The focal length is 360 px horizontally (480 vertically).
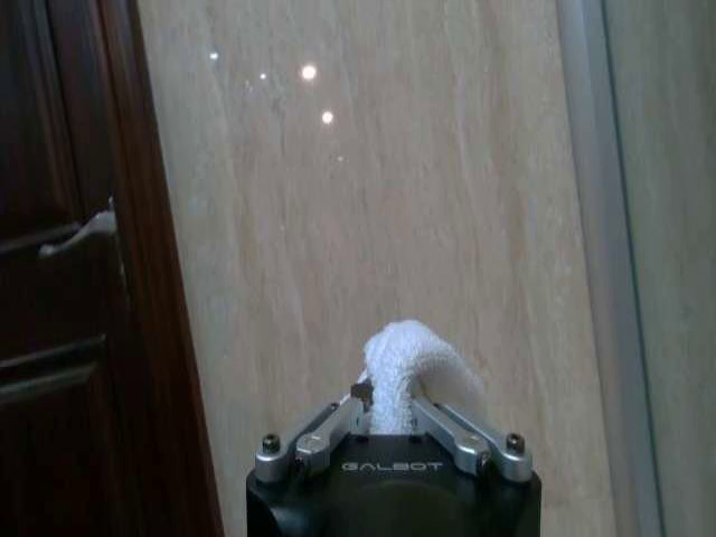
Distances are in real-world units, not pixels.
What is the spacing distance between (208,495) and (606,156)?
0.544 metres

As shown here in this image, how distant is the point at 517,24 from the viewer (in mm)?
431

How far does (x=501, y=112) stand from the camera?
17.06 inches

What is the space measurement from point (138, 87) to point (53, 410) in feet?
1.334

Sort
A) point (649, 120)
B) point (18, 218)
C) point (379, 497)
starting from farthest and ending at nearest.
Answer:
point (18, 218) > point (649, 120) > point (379, 497)

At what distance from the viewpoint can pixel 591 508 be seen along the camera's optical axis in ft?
1.450

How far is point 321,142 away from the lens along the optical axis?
1.441 ft

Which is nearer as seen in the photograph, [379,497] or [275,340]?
[379,497]

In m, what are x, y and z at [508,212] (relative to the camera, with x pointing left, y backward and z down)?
(-0.172, -0.436, -0.053)

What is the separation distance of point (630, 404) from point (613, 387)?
0.019m

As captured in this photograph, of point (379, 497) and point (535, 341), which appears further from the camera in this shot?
point (535, 341)

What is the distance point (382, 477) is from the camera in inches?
4.74

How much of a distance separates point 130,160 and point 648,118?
23.12 inches

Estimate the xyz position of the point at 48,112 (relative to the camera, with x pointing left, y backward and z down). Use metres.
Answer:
(0.471, -0.542, -0.177)

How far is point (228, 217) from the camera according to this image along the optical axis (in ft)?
1.457

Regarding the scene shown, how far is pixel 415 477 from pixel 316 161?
361 mm

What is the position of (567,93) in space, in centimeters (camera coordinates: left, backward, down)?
(-23.9, -42.8, -15.6)

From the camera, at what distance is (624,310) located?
0.399 m

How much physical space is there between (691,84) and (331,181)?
0.415 metres

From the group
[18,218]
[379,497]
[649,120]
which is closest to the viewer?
[379,497]

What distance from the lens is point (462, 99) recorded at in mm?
434

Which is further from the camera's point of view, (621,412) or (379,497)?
(621,412)

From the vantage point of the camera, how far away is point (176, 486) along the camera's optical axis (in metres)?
0.441
